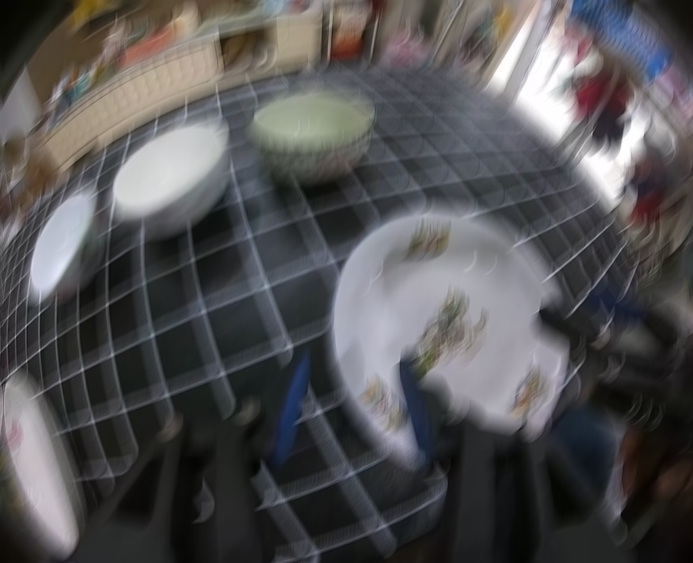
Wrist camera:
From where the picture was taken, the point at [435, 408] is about 7.9 cm away.
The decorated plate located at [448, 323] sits 18.0 cm from the camera.
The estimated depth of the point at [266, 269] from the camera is 18.9 cm.
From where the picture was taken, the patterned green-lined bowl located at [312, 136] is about 23.3 cm away.
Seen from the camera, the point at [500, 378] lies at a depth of 16.6 cm.
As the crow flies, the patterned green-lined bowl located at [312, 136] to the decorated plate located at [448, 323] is 21.6 cm.
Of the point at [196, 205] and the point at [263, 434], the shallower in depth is the point at [263, 434].
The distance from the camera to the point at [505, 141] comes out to 30.6 cm.
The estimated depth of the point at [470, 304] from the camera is 18.7 cm.
